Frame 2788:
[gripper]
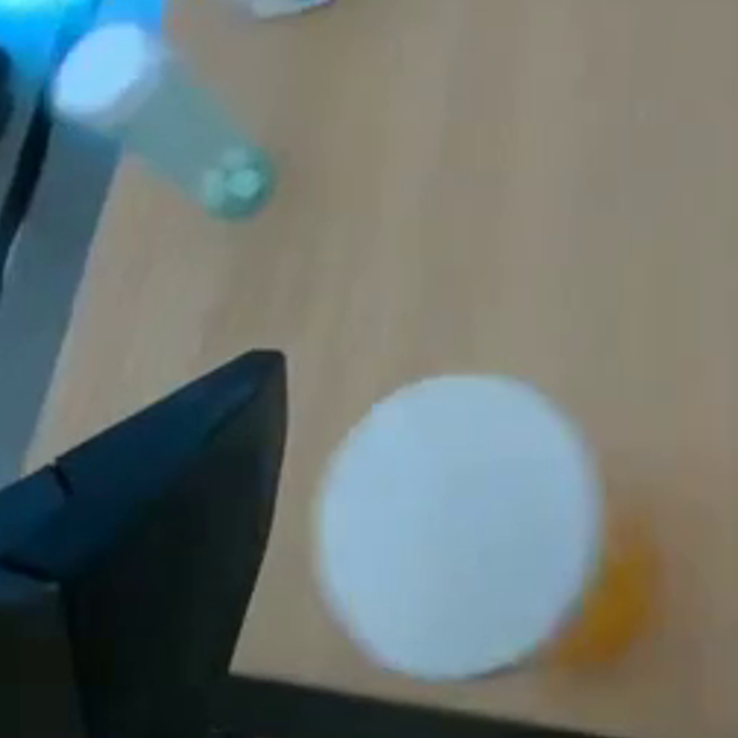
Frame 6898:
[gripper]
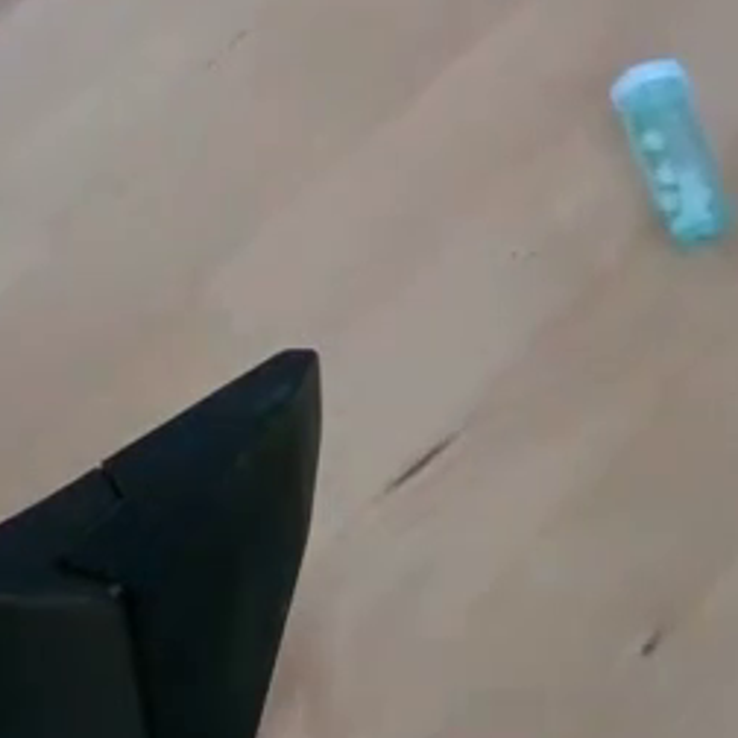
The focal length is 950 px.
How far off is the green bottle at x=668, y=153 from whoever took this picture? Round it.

The green bottle at x=668, y=153 sits about 34 centimetres away.

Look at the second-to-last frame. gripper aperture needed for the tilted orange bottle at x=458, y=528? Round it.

It's about 5 centimetres across.

